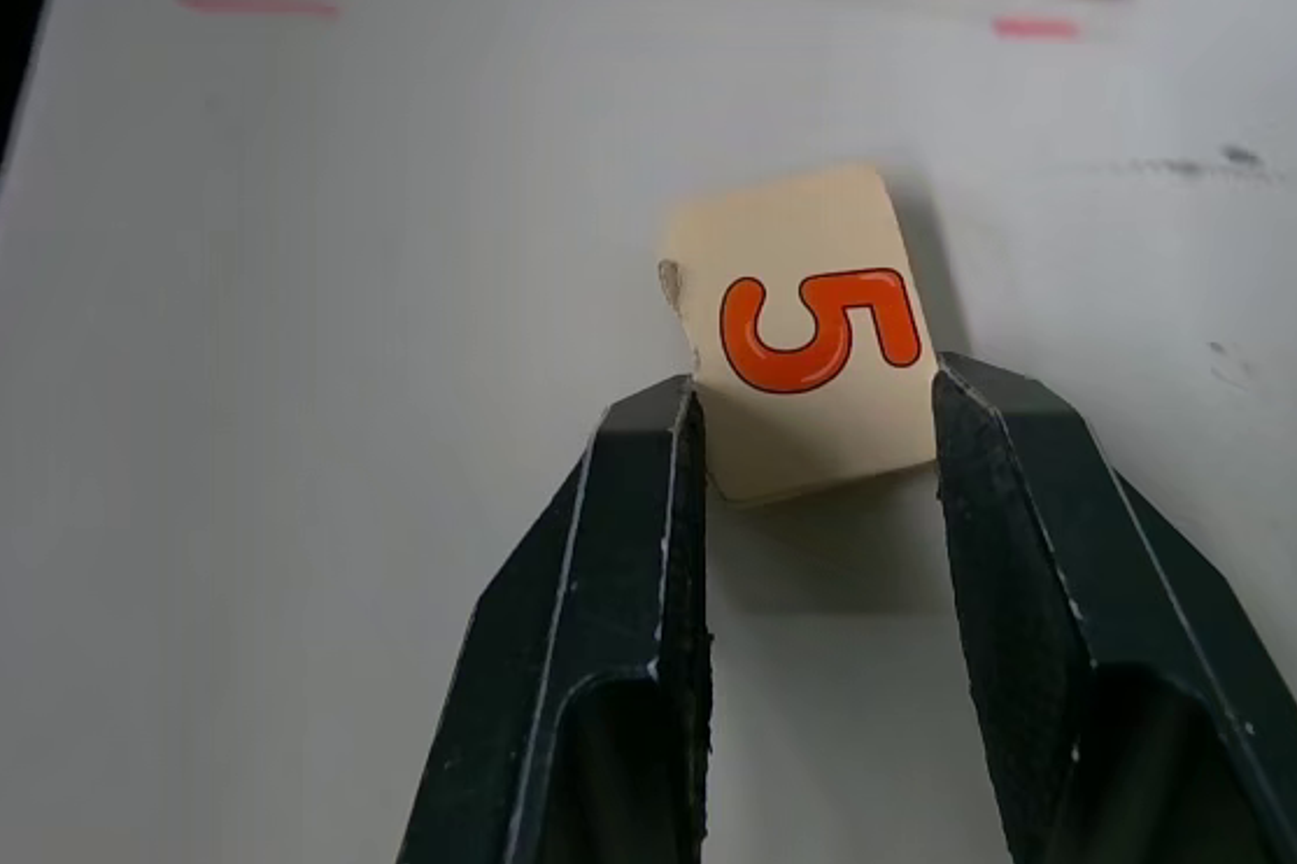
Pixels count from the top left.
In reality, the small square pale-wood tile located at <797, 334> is 27 mm wide.
